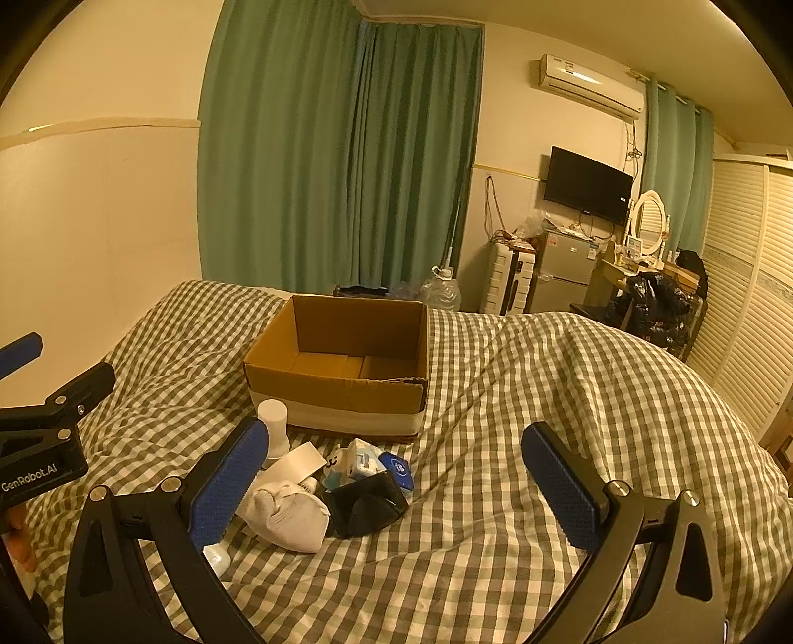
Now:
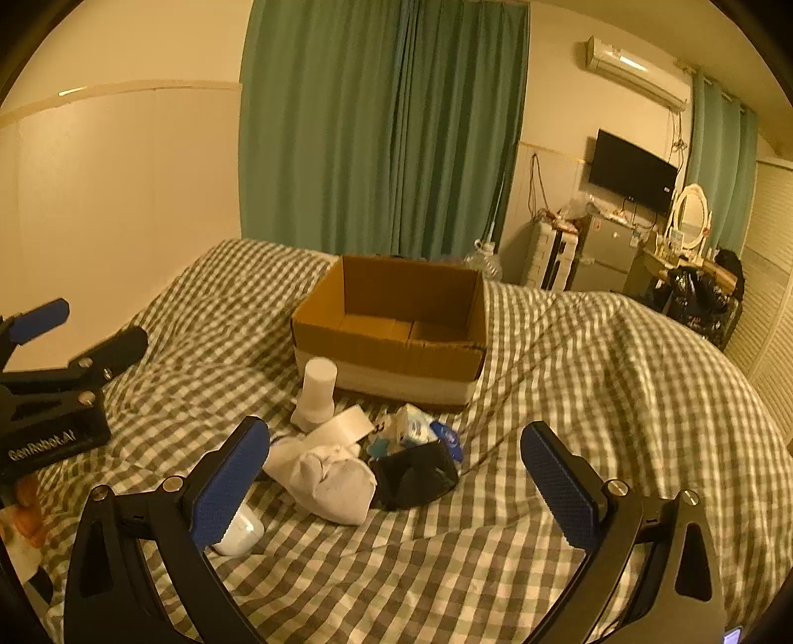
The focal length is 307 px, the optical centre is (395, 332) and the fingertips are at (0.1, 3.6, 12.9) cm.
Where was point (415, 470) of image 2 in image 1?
[363, 501]
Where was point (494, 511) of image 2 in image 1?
[441, 536]
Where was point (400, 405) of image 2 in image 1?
[351, 440]
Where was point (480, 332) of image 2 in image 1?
[424, 365]
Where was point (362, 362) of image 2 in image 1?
[312, 401]
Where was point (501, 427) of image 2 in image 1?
[450, 454]
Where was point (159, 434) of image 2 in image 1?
[130, 474]
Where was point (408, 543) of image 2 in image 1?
[359, 567]
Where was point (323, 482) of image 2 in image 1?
[275, 515]
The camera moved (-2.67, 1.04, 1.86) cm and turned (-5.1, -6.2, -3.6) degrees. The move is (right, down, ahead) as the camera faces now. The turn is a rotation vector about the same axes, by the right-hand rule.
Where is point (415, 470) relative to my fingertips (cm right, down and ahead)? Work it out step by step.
Same point in image 1: (363, 501)
Lens distortion: too large to triangulate
Estimated depth ≈ 24.2 cm
Right of the camera ≈ 1.7 cm
Down from the camera ≈ 11.8 cm
From the fingertips = (right, down, depth) - fingertips = (1.7, 11.8, 24.2) - (0.1, 3.6, 12.9) = (1.6, 8.2, 11.3) cm
Would closing now pinch that exact spot? no
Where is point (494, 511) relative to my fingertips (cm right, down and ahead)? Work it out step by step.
Same point in image 1: (441, 536)
Lens distortion: too large to triangulate
Estimated depth ≈ 20.1 cm
Right of the camera ≈ 7.7 cm
Down from the camera ≈ 14.1 cm
From the fingertips = (right, down, depth) - fingertips = (7.7, 14.1, 20.1) - (0.1, 3.6, 12.9) = (7.6, 10.5, 7.2) cm
Would closing now pinch that exact spot? no
